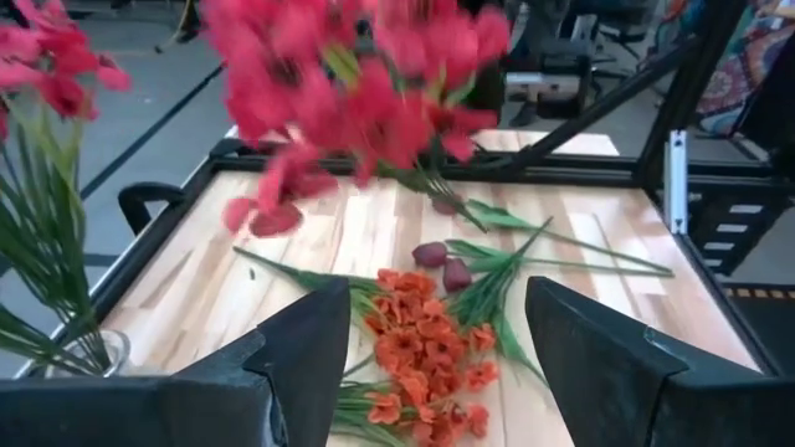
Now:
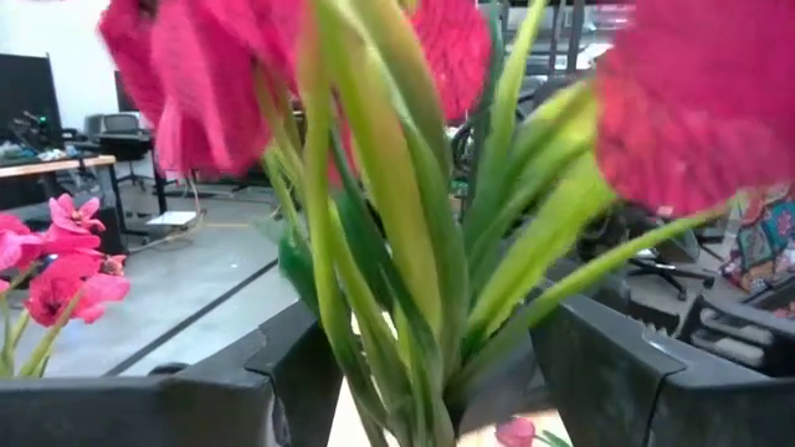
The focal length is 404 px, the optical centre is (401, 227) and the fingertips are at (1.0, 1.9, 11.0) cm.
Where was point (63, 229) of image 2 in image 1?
[47, 27]
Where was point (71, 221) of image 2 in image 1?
[49, 21]
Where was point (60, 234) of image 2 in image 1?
[47, 32]
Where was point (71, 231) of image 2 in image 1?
[55, 30]
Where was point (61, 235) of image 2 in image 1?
[49, 34]
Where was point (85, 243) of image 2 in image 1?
[75, 41]
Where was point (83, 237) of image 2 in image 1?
[72, 35]
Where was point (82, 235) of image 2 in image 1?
[69, 33]
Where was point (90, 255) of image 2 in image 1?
[84, 52]
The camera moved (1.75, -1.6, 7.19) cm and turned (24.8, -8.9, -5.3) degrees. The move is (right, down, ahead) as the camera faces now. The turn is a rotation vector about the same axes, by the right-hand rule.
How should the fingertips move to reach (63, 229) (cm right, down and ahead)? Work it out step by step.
In image 1: (47, 27)
Lens distortion: small
With the camera's turn undone = (47, 27) rotated by (-24.8, 8.9, 5.3) degrees = (184, 204)
Parallax in x = 184 - 63 = 121 px
Pixels from centre = 184 - 401 = -217 px
Depth = (focal length * move right - pixels from centre * move ahead) / parallax = (404 * 1.75 - (-217) * 7.19) / 121 = (707 - (-1560.23)) / 121 = 2267.23 / 121 = 18.7 cm
Right of the camera ~ -15.9 cm
Down from the camera ~ 0.1 cm
From the fingertips = (right, down, depth) - fingertips = (-15.9, 0.1, 18.7) - (1.0, 1.9, 11.0) = (-16.9, -1.8, 7.7) cm
Is that point where the fingertips would close? no
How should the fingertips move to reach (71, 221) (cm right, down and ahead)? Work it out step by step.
In image 1: (49, 21)
Lens distortion: small
With the camera's turn undone = (49, 21) rotated by (-24.8, 8.9, 5.3) degrees = (187, 199)
Parallax in x = 187 - 71 = 116 px
Pixels from centre = 187 - 401 = -214 px
Depth = (focal length * move right - pixels from centre * move ahead) / parallax = (404 * 1.75 - (-214) * 7.19) / 116 = (707 - (-1538.66)) / 116 = 2245.66 / 116 = 19.4 cm
Right of the camera ~ -16.1 cm
Down from the camera ~ -0.3 cm
From the fingertips = (right, down, depth) - fingertips = (-16.1, -0.3, 19.4) - (1.0, 1.9, 11.0) = (-17.1, -2.2, 8.4) cm
Is that point where the fingertips would close? no
